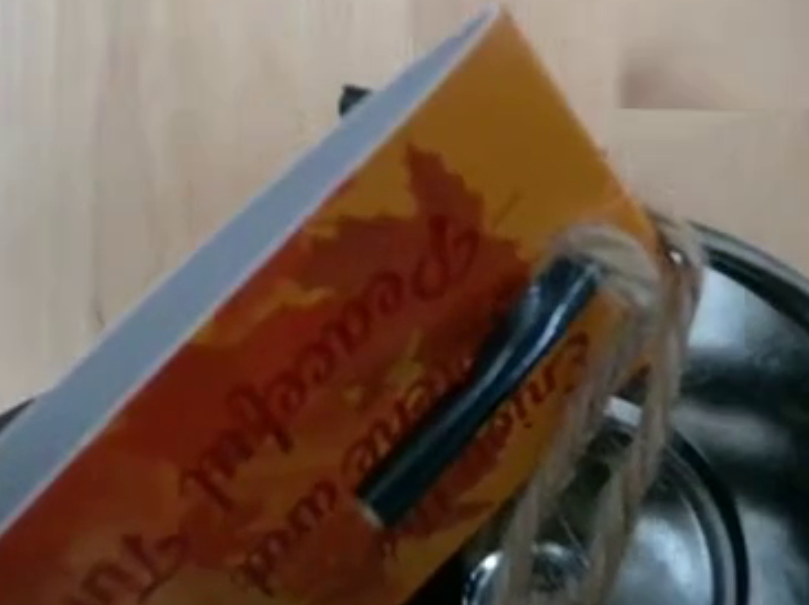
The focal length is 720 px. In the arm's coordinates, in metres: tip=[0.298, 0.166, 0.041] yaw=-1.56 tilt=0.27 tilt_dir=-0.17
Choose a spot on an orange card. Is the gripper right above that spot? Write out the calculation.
Orange card: at (360, 377)
Spot straight below the gripper: (492, 343)
Error right in the image ≈ -0.018 m
Error up in the image ≈ 0.011 m (measured in the arm's xy plane; from this camera angle, the point appears below the landing spot)
Image right, in the arm's axes = (cos(yaw), sin(yaw)) = (cos(-1.56), sin(-1.56)) = (0.011, -1.000)
Image up, in the arm's axes = (-sin(yaw), cos(yaw)) = (1.000, 0.011)
Move = error right × image right + error up × image up = -0.018 × (0.011, -1.000) + 0.011 × (1.000, 0.011) = (0.011, 0.018) m
Goal = tip + move = (0.298, 0.166) + (0.011, 0.018) = (0.309, 0.184) m
Length of the move = √(0.011² + 0.018²) = 0.021 m
Lined up (within 0.02 m)? 0.021 ≥ 0.02, so no
